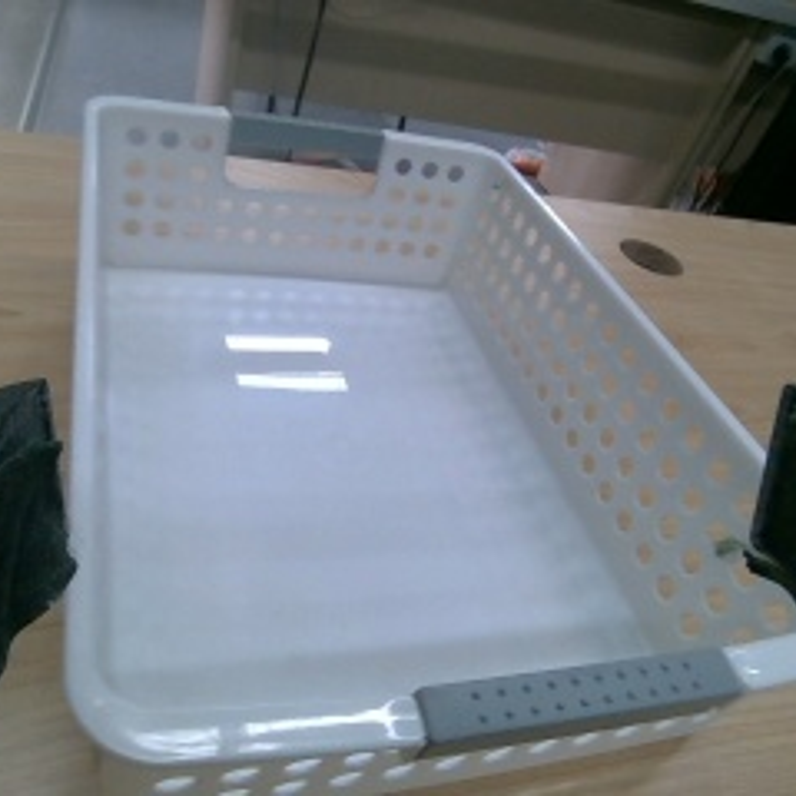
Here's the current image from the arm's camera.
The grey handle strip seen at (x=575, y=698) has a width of 1.4 cm.
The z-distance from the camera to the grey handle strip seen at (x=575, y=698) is 16.7 cm.
